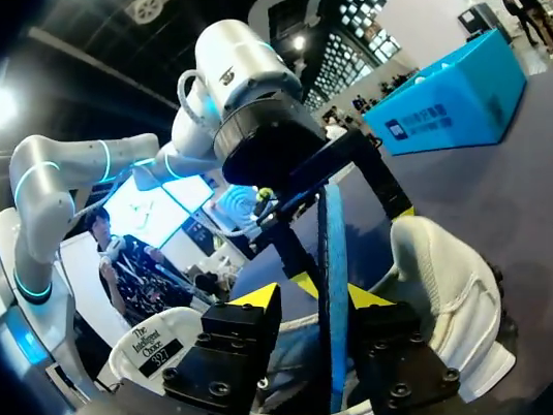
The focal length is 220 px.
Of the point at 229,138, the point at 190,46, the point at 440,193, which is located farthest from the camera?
the point at 190,46

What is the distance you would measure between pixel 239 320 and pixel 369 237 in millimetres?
298

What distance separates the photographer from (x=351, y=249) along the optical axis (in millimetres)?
346

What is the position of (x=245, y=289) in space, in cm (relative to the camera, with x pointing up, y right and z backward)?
(-23.8, -9.6, -60.2)

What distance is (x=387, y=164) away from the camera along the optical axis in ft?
1.704

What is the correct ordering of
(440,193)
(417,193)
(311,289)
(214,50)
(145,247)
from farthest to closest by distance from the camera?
(145,247) → (417,193) → (440,193) → (214,50) → (311,289)

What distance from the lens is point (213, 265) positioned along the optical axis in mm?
4177

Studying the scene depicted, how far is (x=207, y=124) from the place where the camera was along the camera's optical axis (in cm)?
25.9

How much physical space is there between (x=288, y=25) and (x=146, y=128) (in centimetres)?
513.9

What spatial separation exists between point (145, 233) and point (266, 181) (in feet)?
5.996

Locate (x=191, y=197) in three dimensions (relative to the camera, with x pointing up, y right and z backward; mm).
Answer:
(81, -726, -1759)

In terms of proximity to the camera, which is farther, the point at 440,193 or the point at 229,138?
the point at 440,193

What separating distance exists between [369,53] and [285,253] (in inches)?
307.05

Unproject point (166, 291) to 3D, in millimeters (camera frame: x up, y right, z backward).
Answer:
(-520, -710, -1179)

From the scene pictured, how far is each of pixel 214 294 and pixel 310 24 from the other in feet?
25.825

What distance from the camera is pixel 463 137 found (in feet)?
0.835

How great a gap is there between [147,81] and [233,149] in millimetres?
5754

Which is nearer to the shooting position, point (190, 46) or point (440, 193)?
point (440, 193)

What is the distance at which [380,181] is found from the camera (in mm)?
154

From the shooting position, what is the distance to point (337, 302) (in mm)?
78

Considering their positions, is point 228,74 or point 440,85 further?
point 440,85

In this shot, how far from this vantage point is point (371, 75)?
18.715 ft

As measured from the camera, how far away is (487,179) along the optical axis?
0.177 meters
